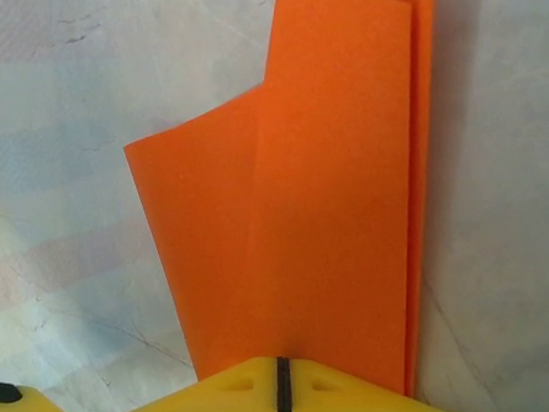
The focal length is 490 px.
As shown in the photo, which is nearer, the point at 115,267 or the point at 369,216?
the point at 369,216

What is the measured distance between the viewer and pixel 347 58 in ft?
0.214

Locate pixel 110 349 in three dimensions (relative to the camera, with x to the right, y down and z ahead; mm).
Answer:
(-51, 45, 150)

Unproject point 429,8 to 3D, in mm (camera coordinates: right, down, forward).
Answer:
(19, -24, 57)

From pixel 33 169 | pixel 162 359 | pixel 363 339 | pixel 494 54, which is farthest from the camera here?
pixel 33 169

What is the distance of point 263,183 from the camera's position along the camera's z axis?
0.081 m

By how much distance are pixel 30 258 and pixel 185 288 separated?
0.326 ft

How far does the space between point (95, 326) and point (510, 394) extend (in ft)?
0.413

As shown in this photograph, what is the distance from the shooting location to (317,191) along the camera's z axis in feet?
0.244

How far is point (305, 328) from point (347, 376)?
10 millimetres

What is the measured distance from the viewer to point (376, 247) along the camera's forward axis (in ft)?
0.233

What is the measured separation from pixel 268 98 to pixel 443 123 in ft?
0.090

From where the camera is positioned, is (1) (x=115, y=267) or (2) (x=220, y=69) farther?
(1) (x=115, y=267)

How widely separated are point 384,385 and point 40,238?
134 millimetres

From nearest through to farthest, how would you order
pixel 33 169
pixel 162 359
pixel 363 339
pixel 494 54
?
pixel 494 54
pixel 363 339
pixel 162 359
pixel 33 169

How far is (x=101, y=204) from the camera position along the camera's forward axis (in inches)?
5.11

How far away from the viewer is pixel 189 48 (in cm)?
9.0

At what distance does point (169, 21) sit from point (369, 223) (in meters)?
0.055

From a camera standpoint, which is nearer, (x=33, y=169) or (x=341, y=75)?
(x=341, y=75)

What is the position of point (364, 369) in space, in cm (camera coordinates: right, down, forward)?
(1.5, 2.7, 7.9)

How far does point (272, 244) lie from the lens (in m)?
0.083

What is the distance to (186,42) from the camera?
9.0cm

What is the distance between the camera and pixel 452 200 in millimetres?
63
